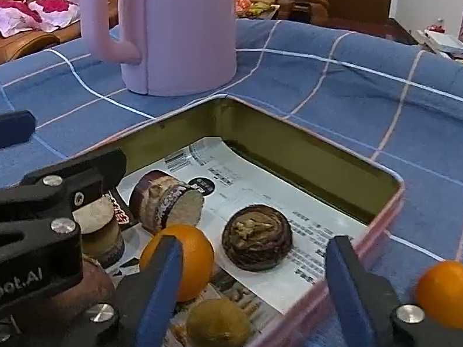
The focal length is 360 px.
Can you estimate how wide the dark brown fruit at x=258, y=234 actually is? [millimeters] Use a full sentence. The estimated width of the dark brown fruit at x=258, y=234 is 35 millimeters.
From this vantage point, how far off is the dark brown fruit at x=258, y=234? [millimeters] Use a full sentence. The range from the camera to the dark brown fruit at x=258, y=234 is 179 millimeters.
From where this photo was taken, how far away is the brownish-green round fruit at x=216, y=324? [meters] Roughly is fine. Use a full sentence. The z-distance from the camera to the brownish-green round fruit at x=216, y=324 is 0.14 meters.
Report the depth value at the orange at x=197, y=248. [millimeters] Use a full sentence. The orange at x=197, y=248 appears at a camera distance of 162 millimeters.
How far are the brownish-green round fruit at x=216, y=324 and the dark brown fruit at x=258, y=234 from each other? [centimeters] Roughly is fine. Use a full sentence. The actual distance between the brownish-green round fruit at x=216, y=324 and the dark brown fruit at x=258, y=234 is close to 6 centimeters.
